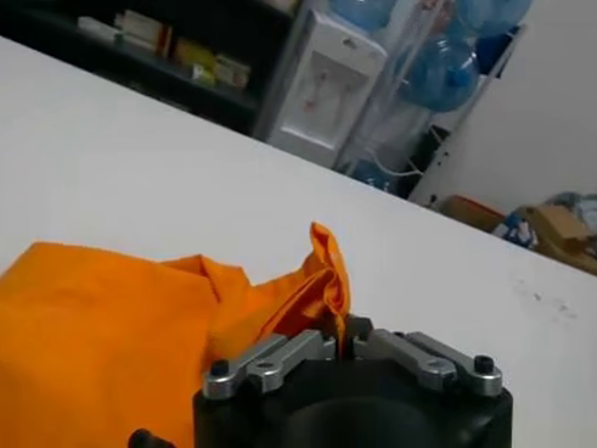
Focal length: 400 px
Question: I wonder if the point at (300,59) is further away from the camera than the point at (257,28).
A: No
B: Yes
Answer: A: No

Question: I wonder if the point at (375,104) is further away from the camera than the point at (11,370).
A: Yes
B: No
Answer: A: Yes

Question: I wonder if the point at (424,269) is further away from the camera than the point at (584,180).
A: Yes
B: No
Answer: B: No

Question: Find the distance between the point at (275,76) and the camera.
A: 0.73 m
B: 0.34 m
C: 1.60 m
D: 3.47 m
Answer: C: 1.60 m

